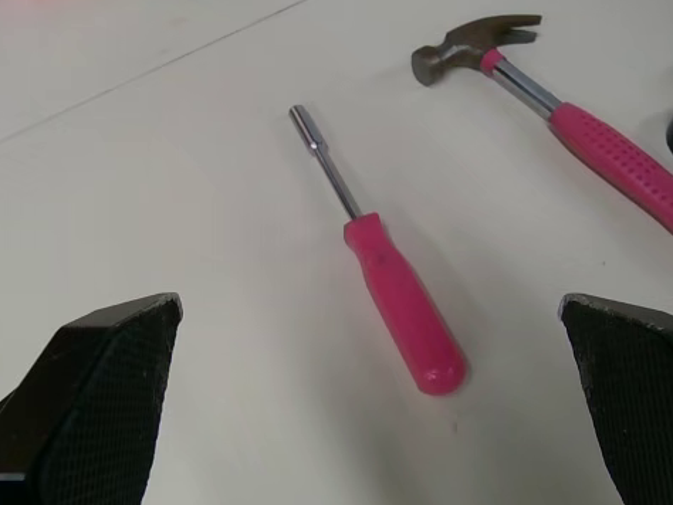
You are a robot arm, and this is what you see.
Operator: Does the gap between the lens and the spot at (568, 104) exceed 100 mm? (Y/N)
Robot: Y
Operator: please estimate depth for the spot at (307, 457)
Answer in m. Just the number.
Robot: 0.21
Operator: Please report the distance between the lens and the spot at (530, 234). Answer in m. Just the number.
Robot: 0.25
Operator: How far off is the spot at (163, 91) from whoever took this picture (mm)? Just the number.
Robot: 333
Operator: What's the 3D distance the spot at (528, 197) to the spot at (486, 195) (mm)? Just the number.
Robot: 20
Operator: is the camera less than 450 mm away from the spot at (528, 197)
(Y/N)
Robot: Y
